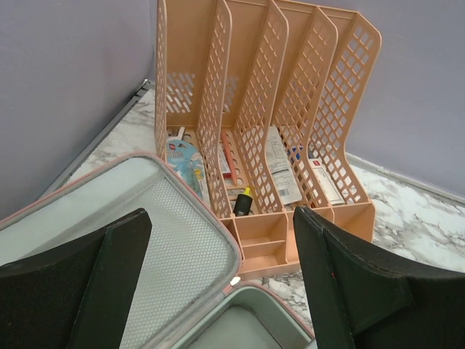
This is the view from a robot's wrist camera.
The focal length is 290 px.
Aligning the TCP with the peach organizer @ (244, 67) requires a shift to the right.
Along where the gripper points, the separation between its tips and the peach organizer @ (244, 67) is 38 cm.
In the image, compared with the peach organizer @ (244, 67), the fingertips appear lower.
